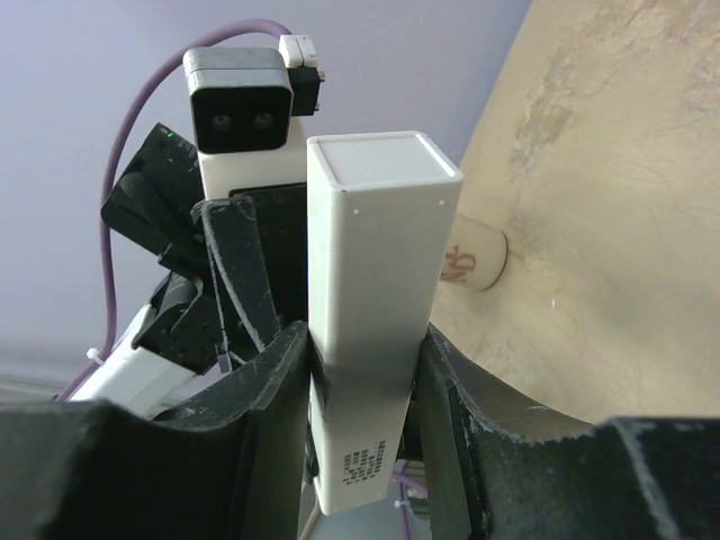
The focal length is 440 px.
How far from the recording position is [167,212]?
0.851 ft

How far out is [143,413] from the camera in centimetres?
36.0

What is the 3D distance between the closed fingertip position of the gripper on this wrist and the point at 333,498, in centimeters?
7.3

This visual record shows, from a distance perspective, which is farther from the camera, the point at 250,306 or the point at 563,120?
the point at 563,120

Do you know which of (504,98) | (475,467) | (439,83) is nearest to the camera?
(475,467)

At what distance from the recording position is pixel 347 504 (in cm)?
17.7

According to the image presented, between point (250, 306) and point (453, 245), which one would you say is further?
point (453, 245)

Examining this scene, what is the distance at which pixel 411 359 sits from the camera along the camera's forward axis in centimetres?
12.6

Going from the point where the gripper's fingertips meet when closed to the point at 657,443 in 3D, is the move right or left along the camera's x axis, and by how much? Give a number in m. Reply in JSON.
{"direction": "right", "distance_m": 0.023}

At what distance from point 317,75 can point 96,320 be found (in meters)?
0.609

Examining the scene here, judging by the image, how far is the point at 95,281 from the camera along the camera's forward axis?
62.5 cm

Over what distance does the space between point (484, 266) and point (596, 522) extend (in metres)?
0.449

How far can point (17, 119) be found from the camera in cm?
51.7

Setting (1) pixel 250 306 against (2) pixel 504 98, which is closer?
(1) pixel 250 306

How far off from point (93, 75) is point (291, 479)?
595mm

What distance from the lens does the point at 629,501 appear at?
32mm

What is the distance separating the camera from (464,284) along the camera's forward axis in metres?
0.488

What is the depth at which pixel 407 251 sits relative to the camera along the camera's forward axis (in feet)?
0.324

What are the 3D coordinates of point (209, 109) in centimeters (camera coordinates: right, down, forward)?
(-6.5, -6.8, 18.0)

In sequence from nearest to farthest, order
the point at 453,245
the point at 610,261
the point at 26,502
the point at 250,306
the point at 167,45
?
the point at 26,502 → the point at 250,306 → the point at 610,261 → the point at 453,245 → the point at 167,45

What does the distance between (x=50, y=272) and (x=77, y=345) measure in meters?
0.122

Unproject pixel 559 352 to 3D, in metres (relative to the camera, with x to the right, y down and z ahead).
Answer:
(0.166, 0.066, 0.384)

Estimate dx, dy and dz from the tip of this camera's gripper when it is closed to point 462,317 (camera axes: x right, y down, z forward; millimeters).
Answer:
(114, 31, 382)

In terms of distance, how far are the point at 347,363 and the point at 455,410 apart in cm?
4.6

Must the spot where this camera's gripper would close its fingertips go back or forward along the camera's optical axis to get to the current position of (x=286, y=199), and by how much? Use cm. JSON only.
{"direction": "forward", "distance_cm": 6.2}

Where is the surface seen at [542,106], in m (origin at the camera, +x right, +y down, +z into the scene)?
(0.195, -0.191, 0.493)
